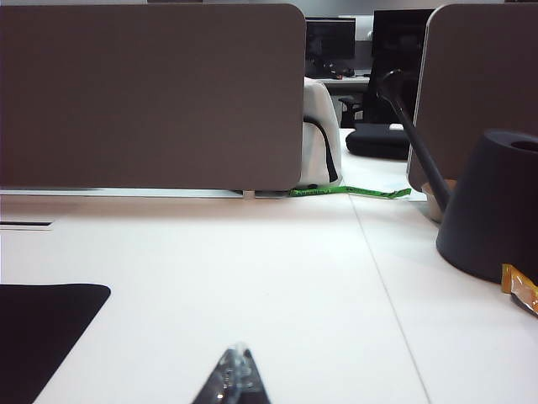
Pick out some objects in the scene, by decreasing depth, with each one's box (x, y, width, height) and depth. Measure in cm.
black computer monitor: [306, 18, 49, 42], 361.5 cm
black office chair: [340, 10, 92, 150], 272.6 cm
black computer monitor: [372, 9, 62, 48], 272.4 cm
green lanyard: [288, 186, 123, 13], 78.7 cm
white backpack: [296, 77, 45, 112], 77.8 cm
brown desk divider: [0, 4, 305, 186], 68.1 cm
beige cup: [421, 179, 35, 44], 66.1 cm
black watering can: [378, 71, 160, 213], 48.1 cm
orange snack wrapper: [501, 263, 37, 53], 45.8 cm
black mouse pad: [0, 284, 110, 120], 40.6 cm

